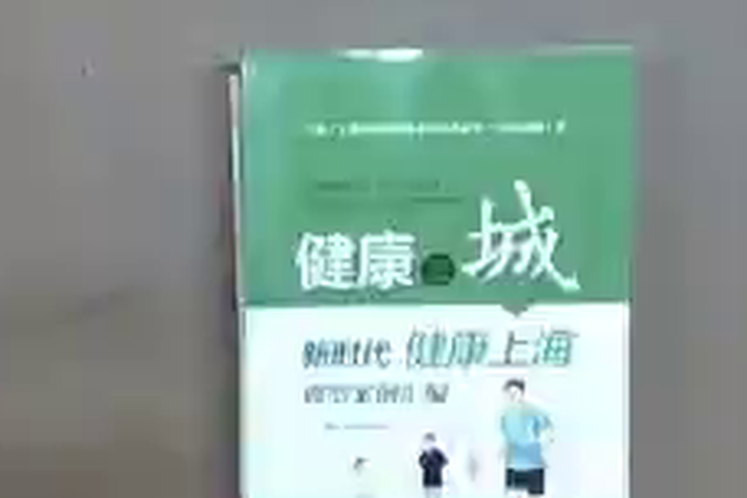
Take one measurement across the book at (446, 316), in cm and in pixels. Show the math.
Real size ≈ 17.3 cm
Endpoints: (240, 316), (627, 316)
Apparent size = 627 - 240 = 387 px
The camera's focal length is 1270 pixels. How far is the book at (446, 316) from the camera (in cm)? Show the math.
Distance = focal length * real size / apparent size = 1270 * 17.3 / 387 = 56.8 cm
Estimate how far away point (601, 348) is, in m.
0.570
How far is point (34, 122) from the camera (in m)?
0.598
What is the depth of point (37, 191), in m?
0.600
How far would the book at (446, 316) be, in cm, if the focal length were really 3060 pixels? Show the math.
Distance = focal length * real size / apparent size = 3060 * 17.3 / 387 = 136.8 cm
